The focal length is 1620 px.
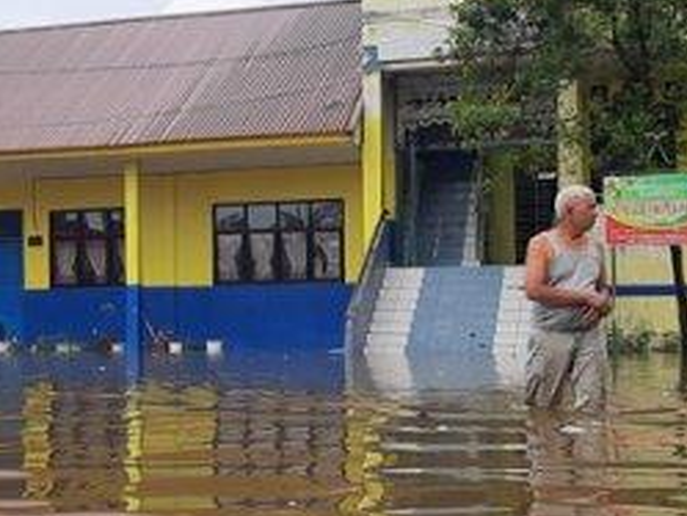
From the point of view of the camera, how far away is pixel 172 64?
31.1 m

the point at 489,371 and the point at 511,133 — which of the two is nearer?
the point at 489,371

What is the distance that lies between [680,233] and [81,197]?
14.5 meters

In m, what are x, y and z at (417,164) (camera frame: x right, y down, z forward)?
(1.33, -1.70, 29.59)

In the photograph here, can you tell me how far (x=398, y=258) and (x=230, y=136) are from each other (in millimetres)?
3548

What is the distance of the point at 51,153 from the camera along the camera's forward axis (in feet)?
94.5

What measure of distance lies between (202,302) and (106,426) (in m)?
20.9

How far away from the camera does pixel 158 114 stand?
29.0 meters

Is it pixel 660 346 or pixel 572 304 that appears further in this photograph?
pixel 660 346

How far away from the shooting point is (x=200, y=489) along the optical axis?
6195mm

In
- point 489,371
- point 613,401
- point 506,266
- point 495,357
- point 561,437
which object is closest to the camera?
point 561,437

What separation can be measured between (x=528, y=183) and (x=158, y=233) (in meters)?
7.12

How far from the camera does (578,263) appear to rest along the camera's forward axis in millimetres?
8891

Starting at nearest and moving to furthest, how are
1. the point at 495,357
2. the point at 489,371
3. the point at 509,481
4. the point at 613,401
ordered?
the point at 509,481 → the point at 613,401 → the point at 489,371 → the point at 495,357

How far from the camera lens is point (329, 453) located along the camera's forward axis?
767 centimetres

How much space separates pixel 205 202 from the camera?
101ft

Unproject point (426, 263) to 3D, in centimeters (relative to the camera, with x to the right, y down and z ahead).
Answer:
(142, 9, 2852)

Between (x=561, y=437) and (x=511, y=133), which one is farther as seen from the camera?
(x=511, y=133)

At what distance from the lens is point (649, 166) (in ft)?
76.2

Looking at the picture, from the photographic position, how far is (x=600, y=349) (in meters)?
9.37

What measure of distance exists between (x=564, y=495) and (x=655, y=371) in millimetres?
13016

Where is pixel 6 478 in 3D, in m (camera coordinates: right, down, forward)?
(-1.39, 0.91, 6.66)

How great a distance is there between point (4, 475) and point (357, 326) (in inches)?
690
